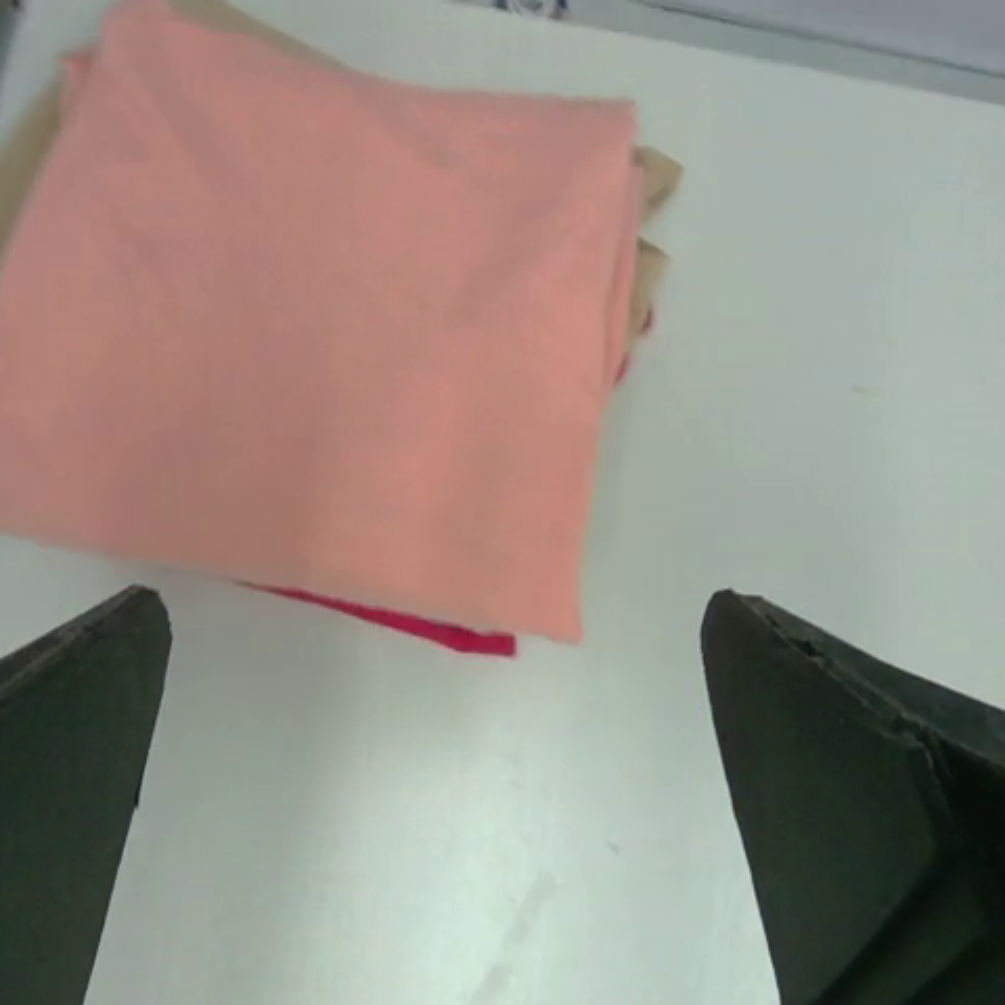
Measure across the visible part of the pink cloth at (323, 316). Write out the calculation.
Actual span ≈ 23.2 cm
Edges: (9, 252), (611, 376)
Apparent span = √((611 − 9)² + (376 − 252)²) = 615 px
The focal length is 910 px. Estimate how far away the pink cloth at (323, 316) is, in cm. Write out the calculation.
Distance from the camera = focal length × actual span / apparent span = 910 × 23.2 / 615 = 34.3 cm
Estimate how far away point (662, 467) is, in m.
0.43
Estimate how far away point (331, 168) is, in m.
0.37
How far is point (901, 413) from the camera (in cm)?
44.8
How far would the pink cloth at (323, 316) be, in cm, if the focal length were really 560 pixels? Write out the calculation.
Distance from the camera = focal length × actual span / apparent span = 560 × 23.2 / 615 = 21.1 cm
